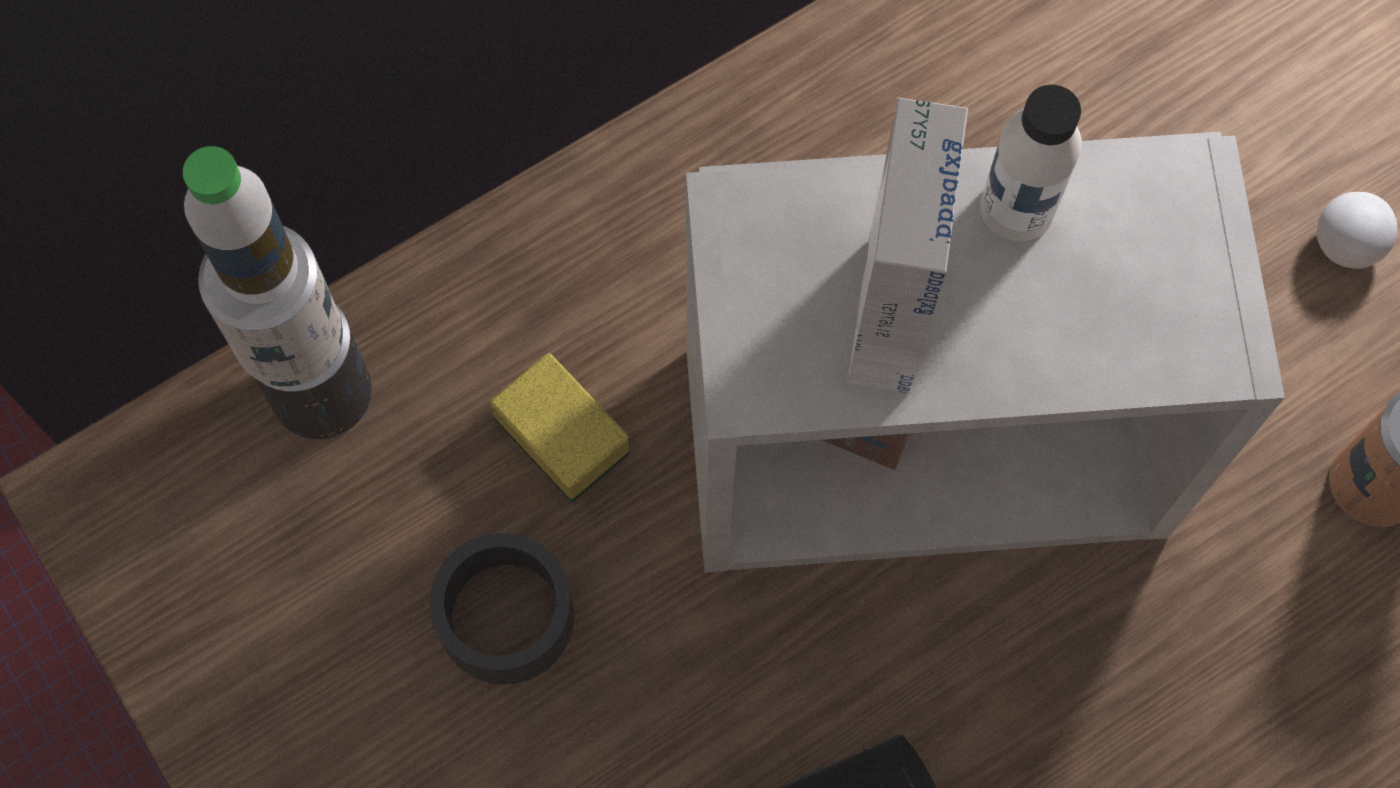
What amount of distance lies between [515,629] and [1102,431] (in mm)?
442

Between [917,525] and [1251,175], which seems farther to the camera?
[1251,175]

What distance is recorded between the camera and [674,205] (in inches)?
59.30

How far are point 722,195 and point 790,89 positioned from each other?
1.246 feet

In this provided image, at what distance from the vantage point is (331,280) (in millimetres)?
2166

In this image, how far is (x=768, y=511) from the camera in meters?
1.407

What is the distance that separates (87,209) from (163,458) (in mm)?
425

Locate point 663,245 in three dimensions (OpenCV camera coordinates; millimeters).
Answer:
(-27, -112, 1495)

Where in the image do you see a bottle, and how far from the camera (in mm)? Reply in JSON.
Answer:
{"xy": [238, 227], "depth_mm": 1145}

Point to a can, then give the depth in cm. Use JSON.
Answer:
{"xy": [280, 325], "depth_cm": 124.0}

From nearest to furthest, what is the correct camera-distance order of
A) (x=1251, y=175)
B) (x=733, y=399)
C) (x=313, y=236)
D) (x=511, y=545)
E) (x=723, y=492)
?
(x=733, y=399), (x=723, y=492), (x=511, y=545), (x=1251, y=175), (x=313, y=236)

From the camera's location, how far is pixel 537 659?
1342 mm

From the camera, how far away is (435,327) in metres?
1.471

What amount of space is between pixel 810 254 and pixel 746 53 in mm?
423

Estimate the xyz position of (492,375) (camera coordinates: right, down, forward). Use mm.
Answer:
(-152, -14, 1459)

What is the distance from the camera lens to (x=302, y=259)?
1250 mm

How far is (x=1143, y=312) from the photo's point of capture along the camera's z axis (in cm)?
116.0

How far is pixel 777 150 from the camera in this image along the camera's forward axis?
1.523 metres

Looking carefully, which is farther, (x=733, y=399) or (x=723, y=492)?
(x=723, y=492)
